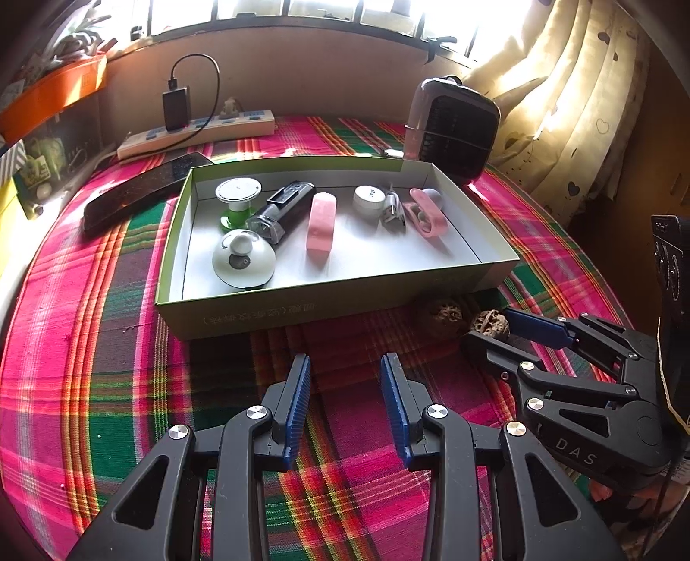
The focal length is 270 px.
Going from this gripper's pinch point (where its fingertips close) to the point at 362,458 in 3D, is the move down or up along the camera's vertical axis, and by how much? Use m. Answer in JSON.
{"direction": "down", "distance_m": 0.044}

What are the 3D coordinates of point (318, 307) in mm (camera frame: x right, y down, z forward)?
(-15, 7, 140)

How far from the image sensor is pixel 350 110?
0.46 meters

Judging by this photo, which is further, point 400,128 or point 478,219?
point 400,128

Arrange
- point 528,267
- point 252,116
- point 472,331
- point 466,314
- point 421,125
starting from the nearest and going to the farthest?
point 472,331, point 466,314, point 528,267, point 421,125, point 252,116

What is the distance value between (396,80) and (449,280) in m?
0.51

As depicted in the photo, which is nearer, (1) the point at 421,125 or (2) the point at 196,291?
(2) the point at 196,291

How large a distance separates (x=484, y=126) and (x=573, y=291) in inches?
8.79

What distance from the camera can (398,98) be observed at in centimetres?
45.4

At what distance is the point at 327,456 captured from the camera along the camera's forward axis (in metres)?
0.11

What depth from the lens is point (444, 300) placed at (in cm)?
15.0

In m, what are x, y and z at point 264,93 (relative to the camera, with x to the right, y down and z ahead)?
(-0.158, -0.387, 0.392)

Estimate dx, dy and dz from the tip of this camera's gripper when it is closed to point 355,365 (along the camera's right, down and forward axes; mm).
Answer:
(5, 4, 10)

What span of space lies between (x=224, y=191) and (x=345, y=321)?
0.409ft

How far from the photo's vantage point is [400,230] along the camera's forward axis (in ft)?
0.72

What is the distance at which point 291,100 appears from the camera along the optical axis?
0.42 m

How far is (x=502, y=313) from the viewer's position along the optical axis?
0.17 metres

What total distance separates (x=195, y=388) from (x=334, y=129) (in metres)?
0.43

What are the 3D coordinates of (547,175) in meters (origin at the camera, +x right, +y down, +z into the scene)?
(0.578, -0.337, 0.544)

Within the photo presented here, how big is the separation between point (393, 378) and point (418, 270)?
6.5 cm

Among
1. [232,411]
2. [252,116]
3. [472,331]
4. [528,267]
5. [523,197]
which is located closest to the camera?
[232,411]

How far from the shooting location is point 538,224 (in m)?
0.31

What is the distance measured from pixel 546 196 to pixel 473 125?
67.7 cm

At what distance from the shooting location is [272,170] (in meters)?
0.21

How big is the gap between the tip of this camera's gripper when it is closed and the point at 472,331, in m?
0.07

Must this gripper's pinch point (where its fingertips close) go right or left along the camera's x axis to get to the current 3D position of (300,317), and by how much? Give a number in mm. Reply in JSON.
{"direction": "left", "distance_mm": 24}

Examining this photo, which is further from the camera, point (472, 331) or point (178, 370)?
point (472, 331)
